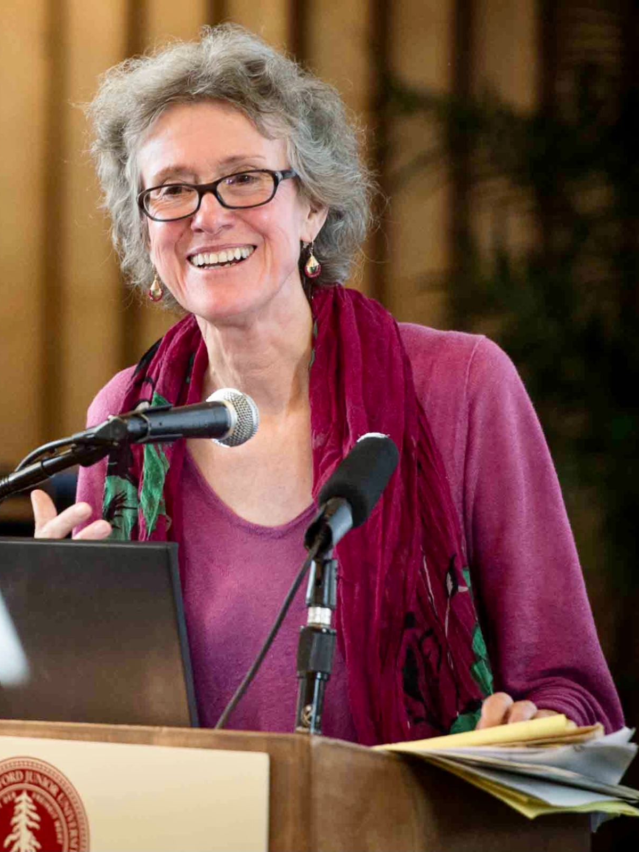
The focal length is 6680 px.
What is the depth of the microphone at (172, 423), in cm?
520.8
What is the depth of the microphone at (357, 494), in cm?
513.1
